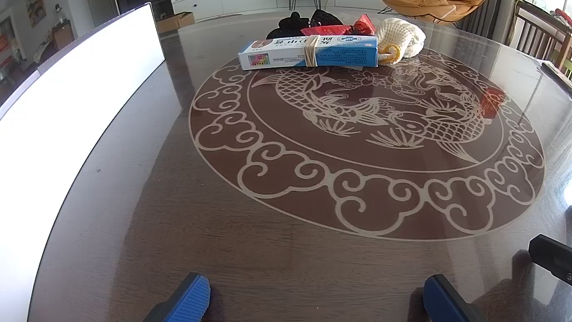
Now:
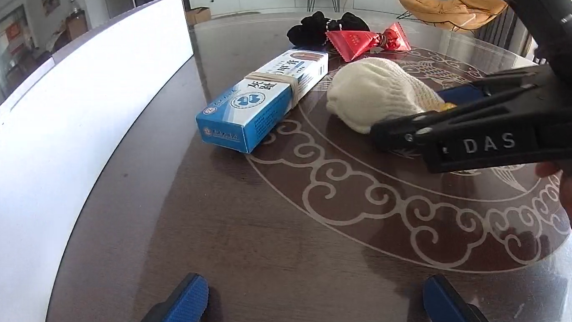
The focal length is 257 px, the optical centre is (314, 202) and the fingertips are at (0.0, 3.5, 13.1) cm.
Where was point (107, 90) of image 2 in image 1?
[83, 97]
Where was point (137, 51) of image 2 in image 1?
[110, 61]
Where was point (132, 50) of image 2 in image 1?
[105, 60]
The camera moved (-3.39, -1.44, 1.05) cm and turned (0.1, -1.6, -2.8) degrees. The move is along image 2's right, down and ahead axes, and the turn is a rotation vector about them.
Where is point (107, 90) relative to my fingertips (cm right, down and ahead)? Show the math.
In image 1: (83, 97)
Lens distortion: too large to triangulate
Depth by eye ≈ 15.2 cm
Right of the camera ≈ -18.0 cm
Down from the camera ≈ -9.8 cm
From the fingertips = (right, down, depth) − fingertips = (-18.0, -9.8, 15.2) − (0.0, 3.5, 13.1) = (-18.0, -13.3, 2.1) cm
Would the fingertips close on that exact spot? no
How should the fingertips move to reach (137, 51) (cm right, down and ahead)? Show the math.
In image 1: (110, 61)
Lens distortion: too large to triangulate
Depth by eye ≈ 17.9 cm
Right of the camera ≈ -17.9 cm
Down from the camera ≈ -15.3 cm
From the fingertips = (right, down, depth) − fingertips = (-17.9, -15.3, 17.9) − (0.0, 3.5, 13.1) = (-17.9, -18.8, 4.8) cm
Would the fingertips close on that exact spot? no
